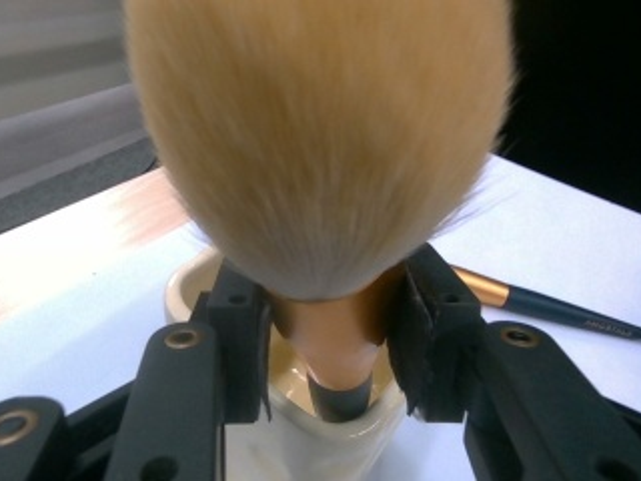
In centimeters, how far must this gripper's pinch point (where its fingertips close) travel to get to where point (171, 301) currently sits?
4.7

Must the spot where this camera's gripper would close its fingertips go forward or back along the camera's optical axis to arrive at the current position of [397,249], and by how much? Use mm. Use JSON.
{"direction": "back", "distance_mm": 48}

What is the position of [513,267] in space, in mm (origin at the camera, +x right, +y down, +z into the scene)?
(148, 21, 348)

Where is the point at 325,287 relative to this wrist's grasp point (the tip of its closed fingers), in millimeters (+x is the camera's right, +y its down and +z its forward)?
(1, 0, -44)

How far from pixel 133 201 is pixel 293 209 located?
13.64 inches

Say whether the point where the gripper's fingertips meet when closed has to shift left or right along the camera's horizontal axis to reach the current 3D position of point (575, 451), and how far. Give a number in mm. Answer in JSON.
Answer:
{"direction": "right", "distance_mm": 28}

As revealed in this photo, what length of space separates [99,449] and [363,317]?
0.051 meters

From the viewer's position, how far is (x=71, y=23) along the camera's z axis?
119.7cm

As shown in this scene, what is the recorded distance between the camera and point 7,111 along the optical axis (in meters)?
1.165

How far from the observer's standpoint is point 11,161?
1284 mm

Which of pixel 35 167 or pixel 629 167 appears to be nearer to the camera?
pixel 629 167

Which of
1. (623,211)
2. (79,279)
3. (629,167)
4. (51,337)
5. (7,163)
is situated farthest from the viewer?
(7,163)

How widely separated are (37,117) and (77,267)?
130.5 cm

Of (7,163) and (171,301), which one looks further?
(7,163)

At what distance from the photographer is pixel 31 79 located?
117.8 centimetres

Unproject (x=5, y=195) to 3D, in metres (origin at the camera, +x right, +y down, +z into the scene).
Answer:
(-1.003, -0.144, 1.297)

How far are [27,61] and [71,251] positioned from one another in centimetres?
117.2

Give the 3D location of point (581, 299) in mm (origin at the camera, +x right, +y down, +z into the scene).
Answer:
(190, 43, 333)

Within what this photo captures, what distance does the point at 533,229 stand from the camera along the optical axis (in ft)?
1.287

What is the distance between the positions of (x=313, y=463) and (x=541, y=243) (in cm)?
34.2

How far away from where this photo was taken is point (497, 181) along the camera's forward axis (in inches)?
17.65

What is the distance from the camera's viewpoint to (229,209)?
2.35 inches

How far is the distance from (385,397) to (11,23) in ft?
4.635

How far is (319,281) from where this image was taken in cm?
6.9

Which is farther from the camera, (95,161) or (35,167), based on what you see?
(95,161)

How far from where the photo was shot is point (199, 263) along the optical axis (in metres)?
0.138

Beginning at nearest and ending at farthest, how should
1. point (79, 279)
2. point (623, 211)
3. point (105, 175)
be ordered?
1. point (79, 279)
2. point (623, 211)
3. point (105, 175)
